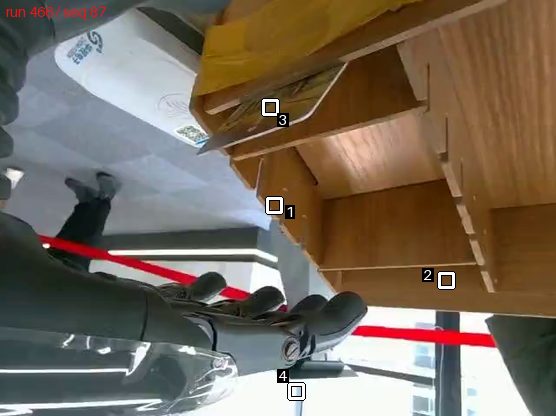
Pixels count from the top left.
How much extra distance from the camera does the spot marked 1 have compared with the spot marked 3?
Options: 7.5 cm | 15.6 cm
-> 7.5 cm
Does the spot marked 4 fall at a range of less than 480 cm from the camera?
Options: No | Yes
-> Yes
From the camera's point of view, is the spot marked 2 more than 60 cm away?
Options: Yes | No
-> No
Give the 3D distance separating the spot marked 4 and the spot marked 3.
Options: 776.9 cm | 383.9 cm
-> 383.9 cm
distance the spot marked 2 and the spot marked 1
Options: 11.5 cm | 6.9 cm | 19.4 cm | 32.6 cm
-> 11.5 cm
